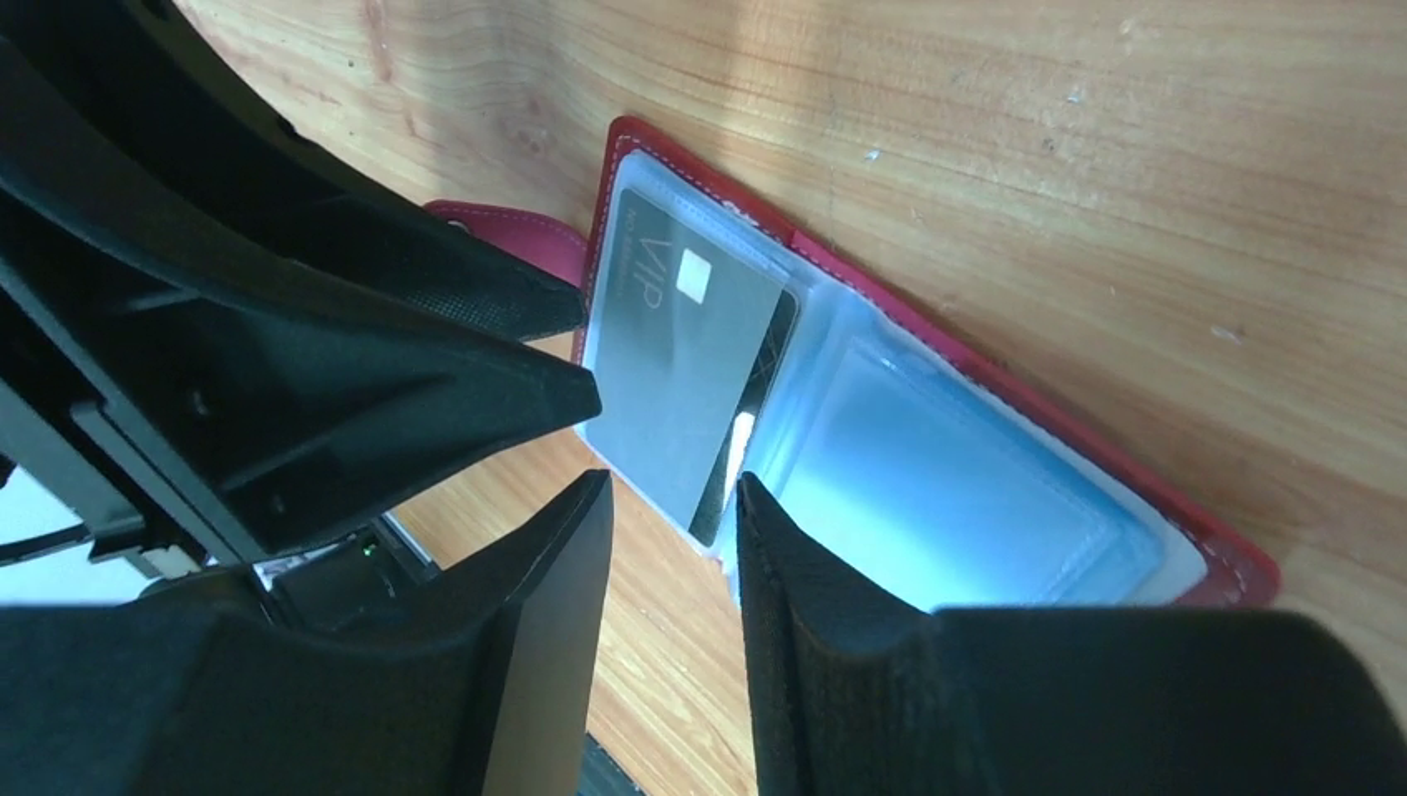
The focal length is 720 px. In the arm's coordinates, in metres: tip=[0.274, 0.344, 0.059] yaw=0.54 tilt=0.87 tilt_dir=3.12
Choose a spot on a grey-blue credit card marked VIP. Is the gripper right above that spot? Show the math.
Grey-blue credit card marked VIP: at (686, 310)
Spot straight below the gripper: (757, 440)
Gap right in the image: about -0.022 m
Gap up in the image: about 0.027 m
Image right, in the arm's axes = (cos(yaw), sin(yaw)) = (cos(0.54), sin(0.54)) = (0.858, 0.514)
Image up, in the arm's axes = (-sin(yaw), cos(yaw)) = (-0.514, 0.858)
Move = gap right * image right + gap up * image up = -0.022 * (0.858, 0.514) + 0.027 * (-0.514, 0.858) = (-0.033, 0.012) m
New position = tip + move = (0.274, 0.344) + (-0.033, 0.012) = (0.241, 0.356) m
Distance to move = sqrt((-0.033)^2 + 0.012^2) = 0.035 m
Lined up (within 0.02 m)? 0.035 >= 0.02, so no
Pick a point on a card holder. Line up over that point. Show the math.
Card holder: at (774, 372)
Spot straight below the gripper: (757, 440)
Gap right in the image: about 0.005 m
Gap up in the image: about 0.019 m
Image right, in the arm's axes = (cos(yaw), sin(yaw)) = (cos(0.54), sin(0.54)) = (0.858, 0.514)
Image up, in the arm's axes = (-sin(yaw), cos(yaw)) = (-0.514, 0.858)
Move = gap right * image right + gap up * image up = 0.005 * (0.858, 0.514) + 0.019 * (-0.514, 0.858) = (-0.005, 0.019) m
New position = tip + move = (0.274, 0.344) + (-0.005, 0.019) = (0.269, 0.363) m
Distance to move = sqrt((-0.005)^2 + 0.019^2) = 0.01965 m
Already lined up (within 0.02 m)? 0.01965 < 0.02, so yes
